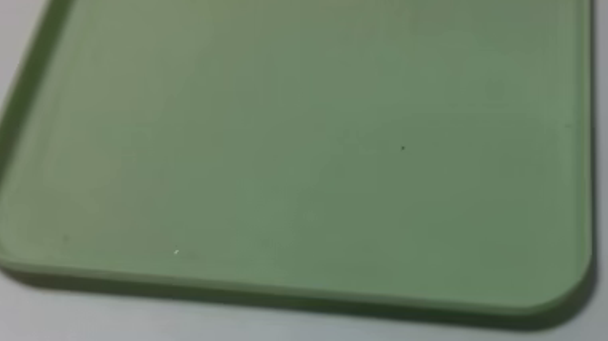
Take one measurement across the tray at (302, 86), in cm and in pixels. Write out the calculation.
Actual size ≈ 26.1 cm
Opposite edges: (10, 94), (591, 94)
Apparent size = 591 − 10 = 581 px
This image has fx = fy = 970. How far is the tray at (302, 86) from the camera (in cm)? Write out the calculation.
Distance from the camera = focal length × actual size ÷ apparent size = 970 × 26.1 ÷ 581 = 43.6 cm
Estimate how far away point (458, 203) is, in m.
0.416
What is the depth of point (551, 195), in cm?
42.0
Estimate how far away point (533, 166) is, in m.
0.429
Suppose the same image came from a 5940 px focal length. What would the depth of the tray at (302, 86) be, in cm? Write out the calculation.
Distance from the camera = focal length × actual size ÷ apparent size = 5940 × 26.1 ÷ 581 = 266.8 cm
